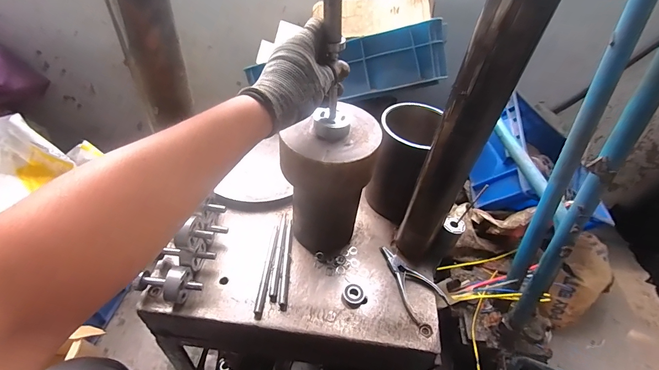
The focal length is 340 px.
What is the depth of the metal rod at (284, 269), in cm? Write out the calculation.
Opposite edges: (289, 219), (281, 311)
Actual size across the line of sight ≈ 15.6 cm
Size in pixels = √((289 - 281)² + (311 - 219)²) = 92 px
Distance from the camera = focal length × actual size / size in pixels = 340 × 15.6 / 92 = 57.7 cm
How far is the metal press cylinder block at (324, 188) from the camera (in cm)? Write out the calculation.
Opposite edges: (353, 105), (310, 253)
Actual size across the line of sight ≈ 25.5 cm
Size in pixels = √((353 - 310)² + (253 - 105)²) = 154 px
Distance from the camera = focal length × actual size / size in pixels = 340 × 25.5 / 154 = 56.3 cm
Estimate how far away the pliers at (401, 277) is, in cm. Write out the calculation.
Opposite edges: (380, 248), (450, 304)
Actual size across the line of sight ≈ 15.0 cm
Size in pixels = √((450 - 380)² + (304 - 248)²) = 90 px
Distance from the camera = focal length × actual size / size in pixels = 340 × 15.0 / 90 = 56.7 cm
